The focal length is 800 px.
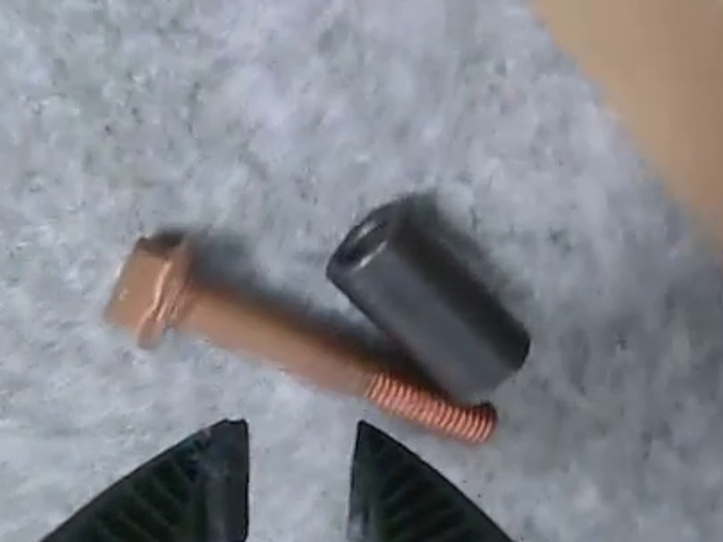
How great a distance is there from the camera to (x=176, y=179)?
5.53 inches

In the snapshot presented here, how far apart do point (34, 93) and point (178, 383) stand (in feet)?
0.191

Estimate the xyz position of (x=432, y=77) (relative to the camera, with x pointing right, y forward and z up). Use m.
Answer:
(0.012, 0.139, 0.033)

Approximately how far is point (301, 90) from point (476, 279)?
0.044 metres

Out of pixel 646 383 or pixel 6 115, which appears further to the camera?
pixel 646 383

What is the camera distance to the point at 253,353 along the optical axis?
5.53 inches

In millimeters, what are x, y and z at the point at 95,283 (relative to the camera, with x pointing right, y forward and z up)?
(-49, 145, -2)

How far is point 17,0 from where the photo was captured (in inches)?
5.06

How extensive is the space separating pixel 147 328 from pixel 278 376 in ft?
0.106

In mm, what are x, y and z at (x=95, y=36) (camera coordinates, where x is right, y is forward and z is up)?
(-43, 131, 38)

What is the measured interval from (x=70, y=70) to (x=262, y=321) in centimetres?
5.2

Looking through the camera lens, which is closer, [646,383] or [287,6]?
[287,6]

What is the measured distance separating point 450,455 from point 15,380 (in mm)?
87

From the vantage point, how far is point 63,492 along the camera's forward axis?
0.524 ft

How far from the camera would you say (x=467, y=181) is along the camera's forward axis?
0.478 ft

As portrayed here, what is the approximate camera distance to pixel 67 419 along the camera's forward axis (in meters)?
0.154

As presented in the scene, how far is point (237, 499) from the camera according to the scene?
0.390 ft

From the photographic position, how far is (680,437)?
16.8 cm

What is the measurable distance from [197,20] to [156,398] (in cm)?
7.0

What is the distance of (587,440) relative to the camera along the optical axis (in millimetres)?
166
